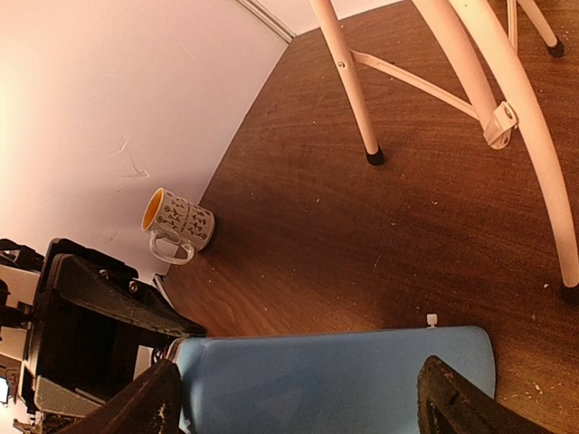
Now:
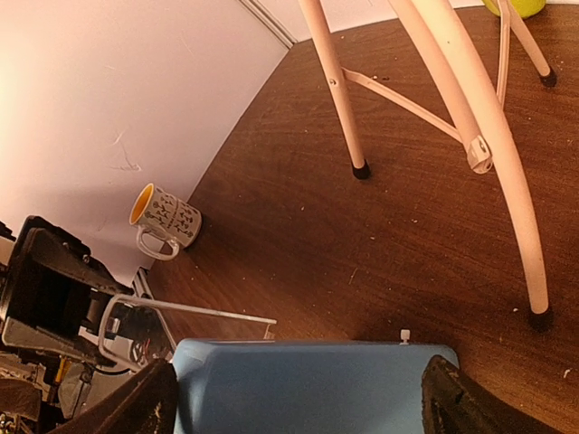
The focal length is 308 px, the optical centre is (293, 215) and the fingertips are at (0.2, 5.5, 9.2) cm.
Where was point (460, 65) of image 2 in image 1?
[480, 27]
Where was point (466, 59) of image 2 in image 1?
[485, 20]
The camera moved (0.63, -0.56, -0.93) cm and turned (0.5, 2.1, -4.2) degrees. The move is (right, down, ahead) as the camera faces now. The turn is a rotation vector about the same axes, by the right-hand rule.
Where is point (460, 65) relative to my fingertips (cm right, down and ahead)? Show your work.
Match in image 1: (480, 27)
Lens distortion: too large to triangulate
Depth by eye ~ 9.7 cm
Right of the camera ~ 6.4 cm
Down from the camera ~ -5.8 cm
From the fingertips = (right, down, depth) - fingertips = (6.4, -5.8, 9.7) - (0.2, 5.5, 9.2) = (6.2, -11.3, 0.5) cm
Between the fingers? no
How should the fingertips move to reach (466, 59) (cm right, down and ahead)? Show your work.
Match in image 1: (485, 20)
Lens distortion: too large to triangulate
Depth by eye ~ 9.4 cm
Right of the camera ~ 6.5 cm
Down from the camera ~ -5.9 cm
From the fingertips = (right, down, depth) - fingertips = (6.5, -5.9, 9.4) - (0.2, 5.5, 9.2) = (6.3, -11.4, 0.2) cm
Between the fingers? no
